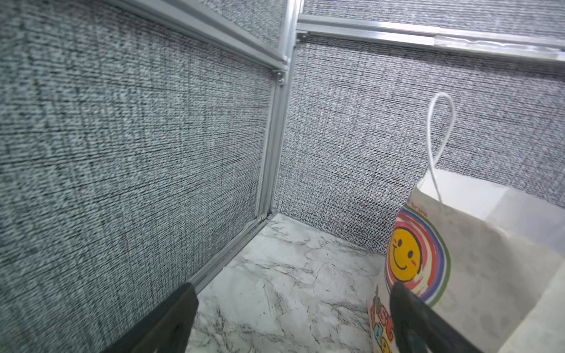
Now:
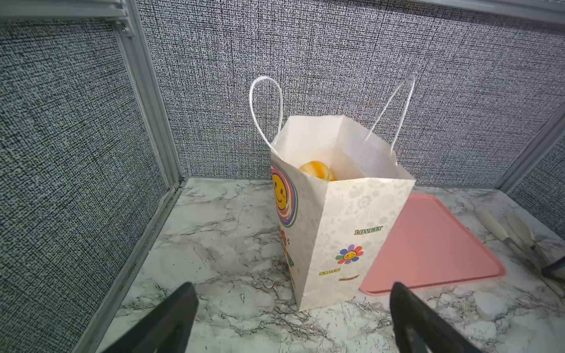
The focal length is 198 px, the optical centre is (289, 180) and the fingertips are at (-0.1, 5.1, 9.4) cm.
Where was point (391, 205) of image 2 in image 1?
out of view
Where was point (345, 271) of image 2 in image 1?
out of view
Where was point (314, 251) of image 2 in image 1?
out of view
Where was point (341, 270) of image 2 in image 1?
out of view
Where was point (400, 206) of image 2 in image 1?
out of view
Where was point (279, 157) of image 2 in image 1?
[437, 201]
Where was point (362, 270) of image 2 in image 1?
out of view
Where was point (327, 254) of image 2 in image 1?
out of view
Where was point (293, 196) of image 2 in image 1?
[438, 265]
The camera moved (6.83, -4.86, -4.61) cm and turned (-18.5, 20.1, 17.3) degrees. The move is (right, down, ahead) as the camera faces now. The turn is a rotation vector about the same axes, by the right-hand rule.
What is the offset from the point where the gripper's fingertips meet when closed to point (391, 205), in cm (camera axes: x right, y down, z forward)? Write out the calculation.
Same point in image 1: out of view, so can't triangulate
Depth: about 24.8 cm
Right of the camera: about 12.8 cm
Down from the camera: about 2.9 cm
Offset = (right, down, depth) - fingertips = (12.8, 2.9, 24.8) - (-0.1, 5.1, 9.4) = (12.9, -2.2, 15.4) cm
If I closed now, would that point be between the fingertips? no
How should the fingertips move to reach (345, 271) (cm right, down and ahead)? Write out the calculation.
Same point in image 1: out of view, so can't triangulate
Depth: about 30.8 cm
Right of the camera: about 8.8 cm
Down from the camera: about 13.2 cm
Offset = (right, down, depth) - fingertips = (8.8, 13.2, 30.8) - (-0.1, 5.1, 9.4) = (8.9, 8.1, 21.4) cm
If I closed now, would that point be between the fingertips? no
